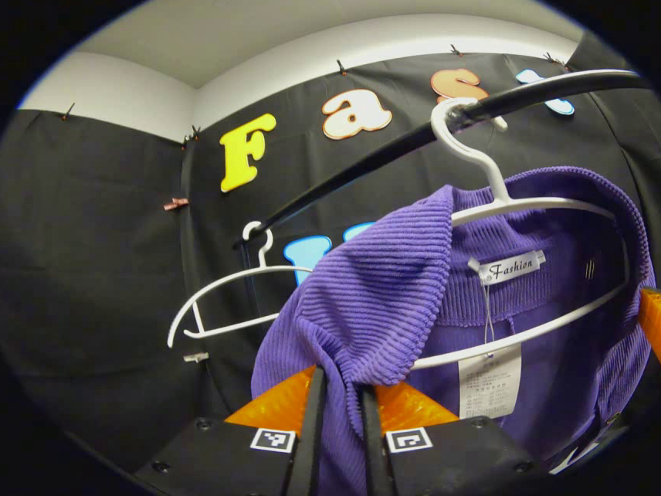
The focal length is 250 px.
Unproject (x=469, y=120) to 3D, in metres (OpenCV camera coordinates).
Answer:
(0.085, -0.092, 0.117)

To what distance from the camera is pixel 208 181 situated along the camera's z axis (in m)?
0.928

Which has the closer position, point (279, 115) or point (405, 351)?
point (405, 351)

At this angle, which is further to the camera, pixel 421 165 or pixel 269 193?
pixel 269 193

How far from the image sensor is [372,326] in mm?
112

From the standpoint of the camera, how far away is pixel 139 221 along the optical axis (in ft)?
2.541

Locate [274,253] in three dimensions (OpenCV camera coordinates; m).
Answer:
(-0.184, 0.018, 0.797)

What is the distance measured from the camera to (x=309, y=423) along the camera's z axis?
68 millimetres

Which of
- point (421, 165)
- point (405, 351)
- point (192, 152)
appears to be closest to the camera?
point (405, 351)

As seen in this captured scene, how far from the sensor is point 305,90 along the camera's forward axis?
2.618 feet

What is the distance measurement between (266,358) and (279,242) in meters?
0.667

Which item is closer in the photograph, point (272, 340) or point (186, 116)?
point (272, 340)

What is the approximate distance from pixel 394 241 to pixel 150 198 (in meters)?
1.108

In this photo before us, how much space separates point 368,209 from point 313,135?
1.183 feet

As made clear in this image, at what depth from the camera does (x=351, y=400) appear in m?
0.097

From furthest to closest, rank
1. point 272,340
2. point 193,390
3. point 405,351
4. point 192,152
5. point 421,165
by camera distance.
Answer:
point 192,152
point 193,390
point 421,165
point 272,340
point 405,351

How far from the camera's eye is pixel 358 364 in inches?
4.29

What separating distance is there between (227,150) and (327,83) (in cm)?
51.1

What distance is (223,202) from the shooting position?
2.910 feet

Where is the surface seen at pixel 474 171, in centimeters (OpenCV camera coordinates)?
(38.9, -24.3, 56.2)

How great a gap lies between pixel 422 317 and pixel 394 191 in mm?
610

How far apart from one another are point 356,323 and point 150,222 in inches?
41.31

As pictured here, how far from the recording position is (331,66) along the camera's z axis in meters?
0.791
